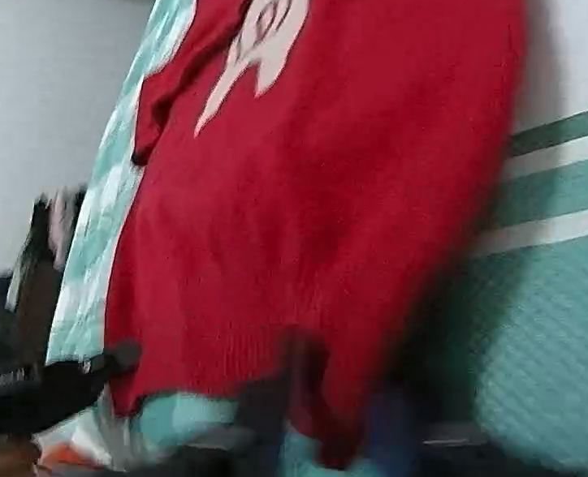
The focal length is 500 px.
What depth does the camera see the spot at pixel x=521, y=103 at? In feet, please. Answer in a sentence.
It's 0.4 ft away.

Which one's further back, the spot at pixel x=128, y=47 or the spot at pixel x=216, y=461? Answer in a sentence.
The more distant is the spot at pixel x=128, y=47.

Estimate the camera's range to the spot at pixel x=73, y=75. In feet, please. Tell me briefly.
7.4 ft or so.

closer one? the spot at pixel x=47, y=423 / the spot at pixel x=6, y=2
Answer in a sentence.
The spot at pixel x=47, y=423 is closest.

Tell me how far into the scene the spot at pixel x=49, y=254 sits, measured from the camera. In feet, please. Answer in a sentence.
It's about 5.5 ft away.

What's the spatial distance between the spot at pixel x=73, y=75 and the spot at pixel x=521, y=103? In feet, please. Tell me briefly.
About 8.4 ft, straight-line.

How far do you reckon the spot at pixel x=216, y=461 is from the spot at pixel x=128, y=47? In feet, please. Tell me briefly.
Around 8.9 ft.

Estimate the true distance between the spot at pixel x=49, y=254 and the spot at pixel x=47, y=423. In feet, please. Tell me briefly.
Roughly 5.3 ft in a straight line.

